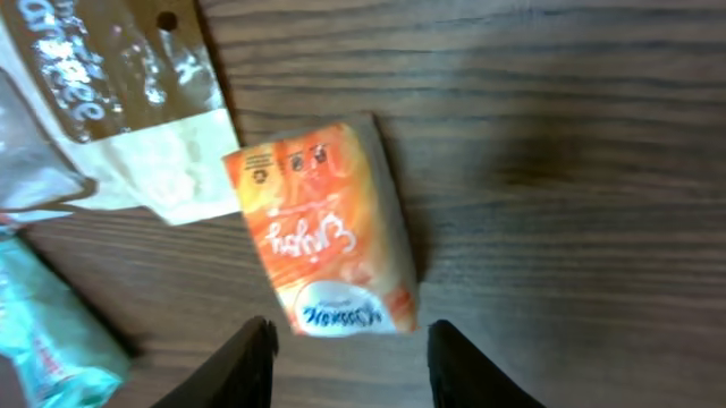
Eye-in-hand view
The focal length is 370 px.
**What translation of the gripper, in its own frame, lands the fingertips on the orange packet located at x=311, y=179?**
Left by 0.6 in, up by 1.2 in, forward by 1.3 in.

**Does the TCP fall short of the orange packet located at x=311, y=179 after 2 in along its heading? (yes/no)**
No.

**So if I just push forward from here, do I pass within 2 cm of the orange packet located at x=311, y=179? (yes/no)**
No.

